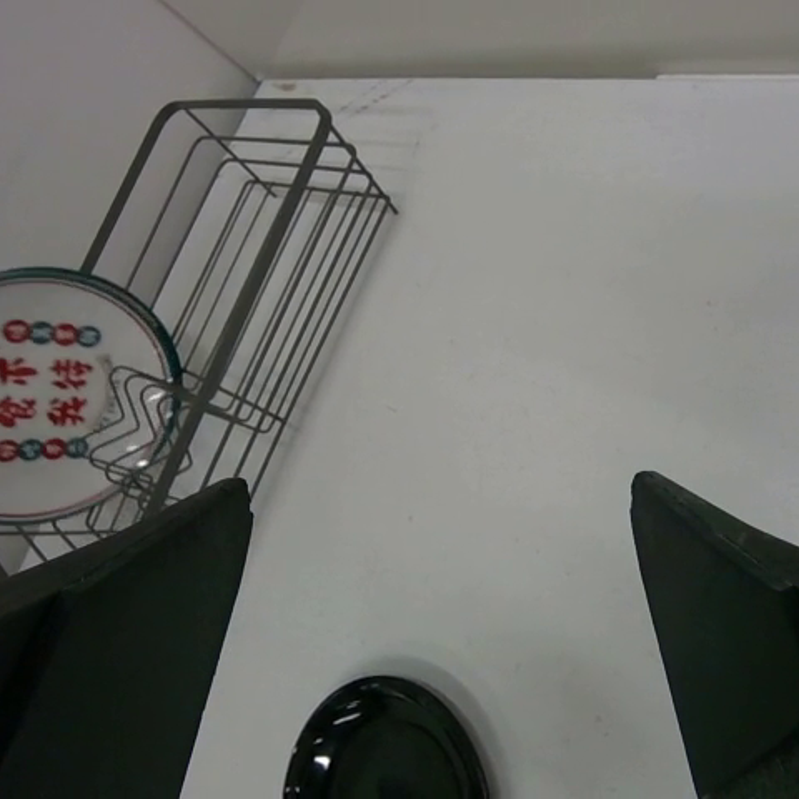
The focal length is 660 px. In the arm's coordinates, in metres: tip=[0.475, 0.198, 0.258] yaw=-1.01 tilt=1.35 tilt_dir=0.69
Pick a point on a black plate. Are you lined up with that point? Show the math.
Black plate: at (383, 741)
Going straight down, the gripper lands at: (693, 608)
Gap right in the picture ~ -0.187 m
Gap up in the picture ~ -0.059 m
Picture right, in the arm's axes = (cos(yaw), sin(yaw)) = (cos(-1.01), sin(-1.01)) = (0.532, -0.847)
Picture up, in the arm's axes = (-sin(yaw), cos(yaw)) = (0.847, 0.532)
Move = gap right * picture right + gap up * picture up = -0.187 * (0.532, -0.847) + (-0.059) * (0.847, 0.532) = (-0.149, 0.127) m
Goal = tip + move = (0.475, 0.198) + (-0.149, 0.127) = (0.326, 0.325) m
Length of the move = sqrt((-0.149)**2 + 0.127**2) = 0.196 m
Lined up (within 0.02 m)? 0.196 >= 0.02, so no
